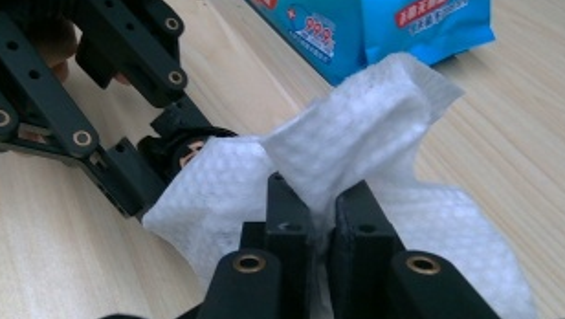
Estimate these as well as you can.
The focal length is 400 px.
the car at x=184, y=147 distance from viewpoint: 5.6in.
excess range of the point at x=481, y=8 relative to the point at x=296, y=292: 7.2in.
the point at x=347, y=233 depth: 3.0in.
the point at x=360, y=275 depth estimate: 2.9in.
